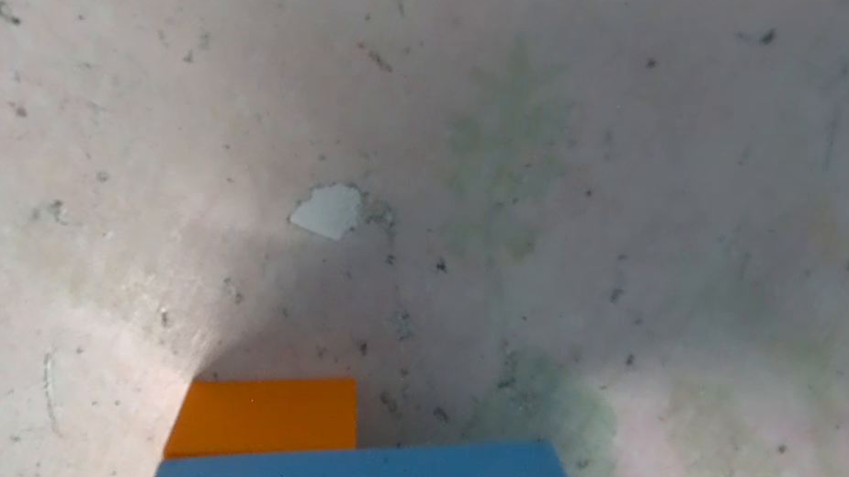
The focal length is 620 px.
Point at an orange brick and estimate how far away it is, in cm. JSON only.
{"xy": [236, 417], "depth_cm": 10.6}
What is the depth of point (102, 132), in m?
0.10
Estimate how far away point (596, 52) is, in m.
0.10
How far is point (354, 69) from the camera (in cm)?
9.8
